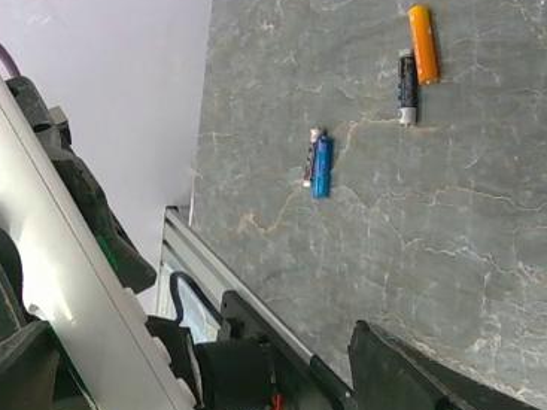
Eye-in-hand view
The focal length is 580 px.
**How far from the surface at [470, 301] is the surface at [158, 321] in inches? Tell me briefly.**
Around 9.1 inches.

**Which of the two, the surface at [230, 117] or the surface at [158, 321], is further from the camera? Tell me briefly.**
It's the surface at [230, 117].

**I need to know which is nearer the camera, the surface at [49, 349] or the surface at [327, 346]. Tell me briefly.**
the surface at [49, 349]

**Not the pixel distance, the real one: how far is the surface at [269, 170] from the surface at [327, 346] in inches? Tell me briefly.**
6.4 inches

